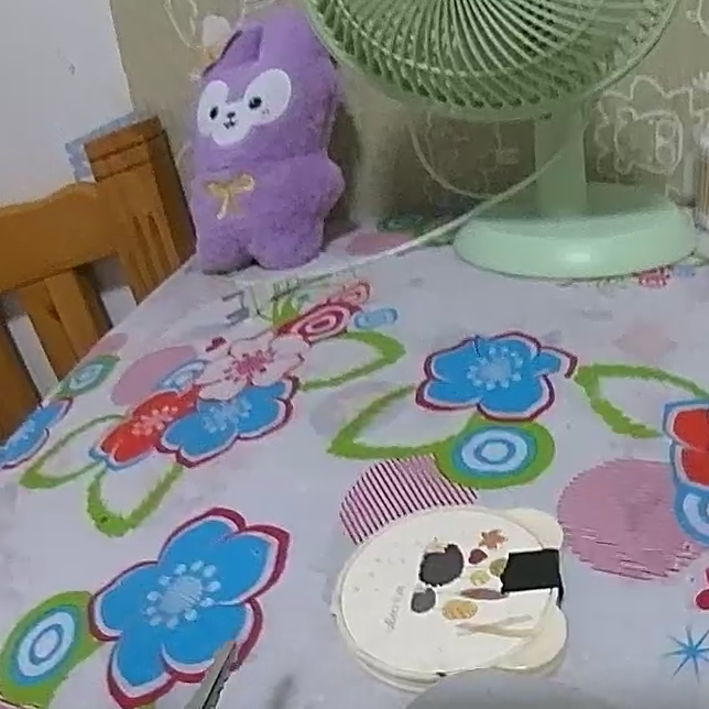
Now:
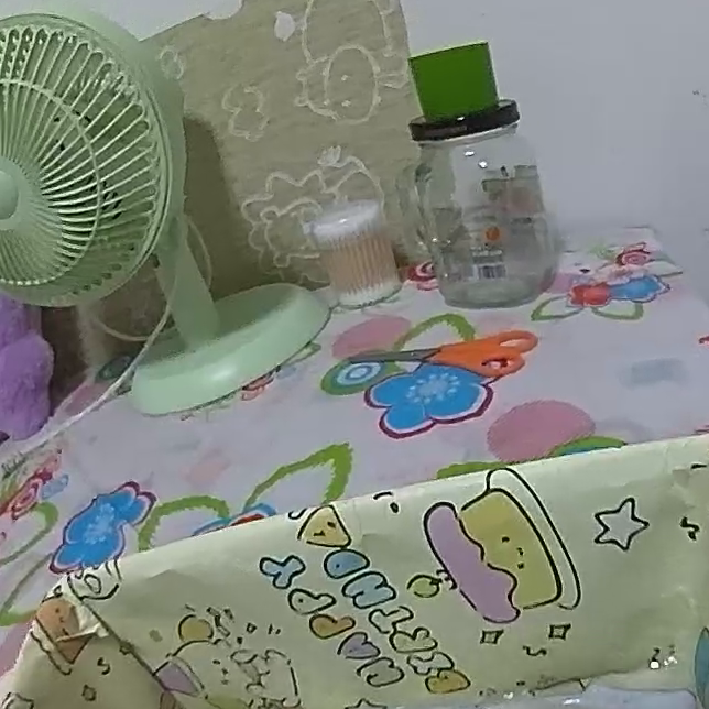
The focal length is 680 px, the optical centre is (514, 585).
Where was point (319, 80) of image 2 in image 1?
out of view
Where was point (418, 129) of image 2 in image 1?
out of view
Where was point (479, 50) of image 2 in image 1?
out of view
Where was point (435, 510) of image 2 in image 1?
out of view
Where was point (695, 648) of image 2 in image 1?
out of view
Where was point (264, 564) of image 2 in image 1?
out of view
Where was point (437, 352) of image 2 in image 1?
out of view
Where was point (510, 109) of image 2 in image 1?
out of view
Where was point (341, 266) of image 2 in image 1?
out of view
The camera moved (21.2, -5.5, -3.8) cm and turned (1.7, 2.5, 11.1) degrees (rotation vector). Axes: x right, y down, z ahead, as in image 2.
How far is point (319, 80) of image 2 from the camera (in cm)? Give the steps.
In image 1: out of view, so can't triangulate
Depth ≈ 42.3 cm
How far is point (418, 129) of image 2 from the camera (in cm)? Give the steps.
In image 1: out of view, so can't triangulate
Depth ≈ 36.1 cm
